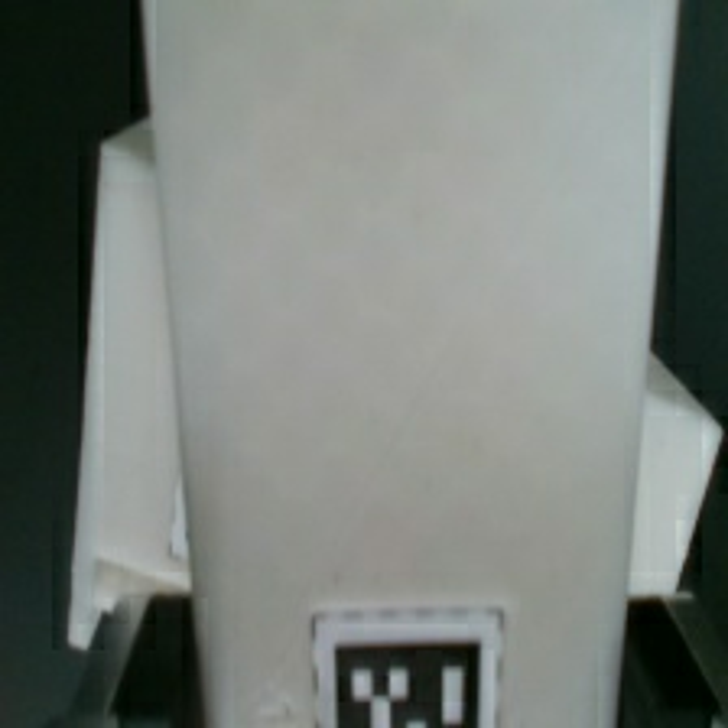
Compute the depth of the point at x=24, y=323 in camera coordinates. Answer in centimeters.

22.5 cm.

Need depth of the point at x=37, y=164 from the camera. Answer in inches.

8.4 in.

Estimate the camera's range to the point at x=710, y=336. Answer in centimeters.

24.5 cm.

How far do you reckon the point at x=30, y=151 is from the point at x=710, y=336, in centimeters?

30.7 cm.

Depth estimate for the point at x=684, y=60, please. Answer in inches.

8.7 in.

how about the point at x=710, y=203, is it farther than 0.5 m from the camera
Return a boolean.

False

